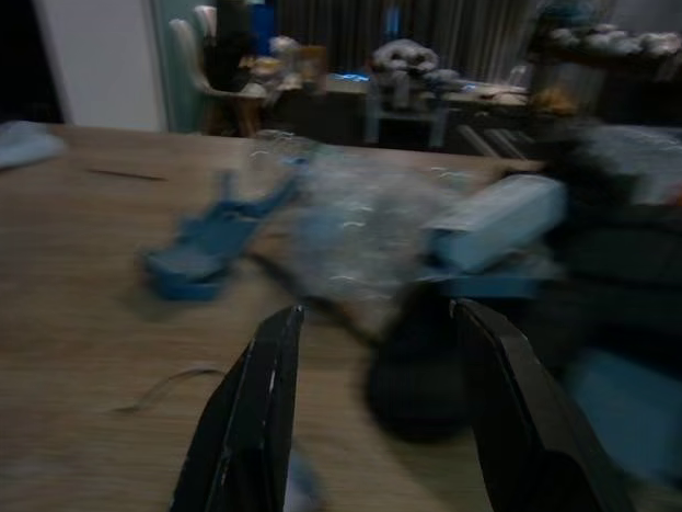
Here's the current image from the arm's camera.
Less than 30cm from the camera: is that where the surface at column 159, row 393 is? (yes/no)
yes
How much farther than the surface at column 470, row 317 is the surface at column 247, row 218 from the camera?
around 23.4cm
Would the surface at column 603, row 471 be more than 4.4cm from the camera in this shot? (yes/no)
yes
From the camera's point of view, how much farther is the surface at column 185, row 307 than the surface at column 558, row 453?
around 21.7cm
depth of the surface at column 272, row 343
around 8.7cm
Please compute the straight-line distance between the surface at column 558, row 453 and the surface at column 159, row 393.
around 20.1cm
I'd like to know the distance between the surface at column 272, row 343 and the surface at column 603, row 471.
around 5.8cm
